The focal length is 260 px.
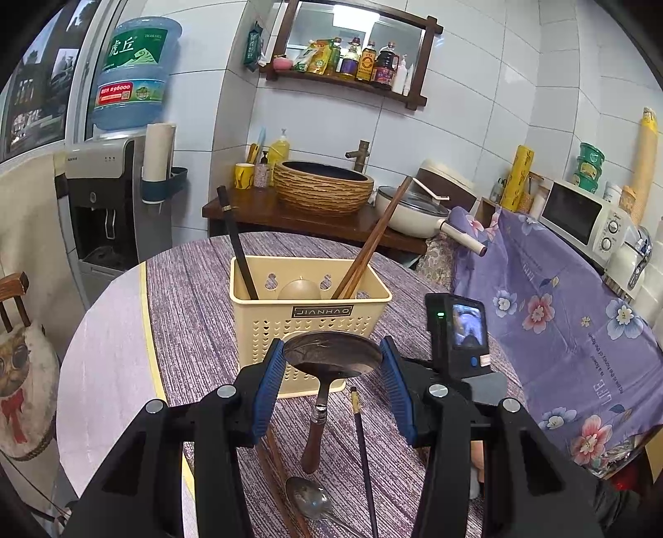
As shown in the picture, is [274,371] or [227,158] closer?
[274,371]

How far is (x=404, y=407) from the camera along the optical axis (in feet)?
0.246

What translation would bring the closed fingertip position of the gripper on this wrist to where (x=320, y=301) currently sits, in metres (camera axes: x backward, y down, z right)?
(-0.067, -0.016, -0.009)

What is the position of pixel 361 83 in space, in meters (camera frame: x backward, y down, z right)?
(-0.830, -0.815, 0.120)

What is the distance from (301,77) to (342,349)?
3.845 feet

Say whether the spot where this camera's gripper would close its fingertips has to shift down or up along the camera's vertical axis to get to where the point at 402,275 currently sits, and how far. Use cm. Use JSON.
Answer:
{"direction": "up", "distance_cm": 4.2}

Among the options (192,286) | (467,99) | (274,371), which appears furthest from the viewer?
(467,99)

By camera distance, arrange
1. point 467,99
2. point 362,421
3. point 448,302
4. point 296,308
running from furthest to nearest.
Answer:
point 467,99 → point 362,421 → point 448,302 → point 296,308

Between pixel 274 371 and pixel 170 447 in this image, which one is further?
pixel 274 371

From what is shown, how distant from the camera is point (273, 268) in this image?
245 mm

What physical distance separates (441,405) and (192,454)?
0.815 ft

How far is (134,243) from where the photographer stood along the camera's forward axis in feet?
1.959

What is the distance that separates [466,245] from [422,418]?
785 millimetres

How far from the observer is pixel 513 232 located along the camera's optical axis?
3.066 ft

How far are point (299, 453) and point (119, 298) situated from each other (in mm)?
367

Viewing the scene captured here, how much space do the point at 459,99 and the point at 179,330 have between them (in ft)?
4.655

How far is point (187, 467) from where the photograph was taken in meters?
0.166

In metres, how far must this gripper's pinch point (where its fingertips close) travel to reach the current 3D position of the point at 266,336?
0.094

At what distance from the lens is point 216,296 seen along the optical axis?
15.41 inches

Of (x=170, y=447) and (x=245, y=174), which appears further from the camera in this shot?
(x=245, y=174)

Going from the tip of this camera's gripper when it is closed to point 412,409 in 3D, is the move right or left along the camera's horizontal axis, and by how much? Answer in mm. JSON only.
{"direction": "right", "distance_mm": 26}

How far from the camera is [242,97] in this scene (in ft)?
2.530

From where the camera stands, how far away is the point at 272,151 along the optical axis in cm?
99.0

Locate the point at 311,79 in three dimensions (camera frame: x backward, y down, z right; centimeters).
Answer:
(-86.3, -87.3, -9.1)

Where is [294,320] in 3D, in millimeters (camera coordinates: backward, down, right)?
(-203, 35, -31)

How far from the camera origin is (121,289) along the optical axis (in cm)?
33.1

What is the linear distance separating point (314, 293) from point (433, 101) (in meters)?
1.202
